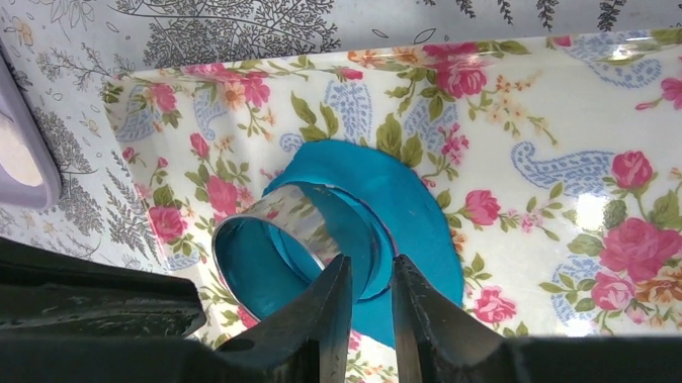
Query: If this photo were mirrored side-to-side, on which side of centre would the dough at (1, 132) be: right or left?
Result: Right
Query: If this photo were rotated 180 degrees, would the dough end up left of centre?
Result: No
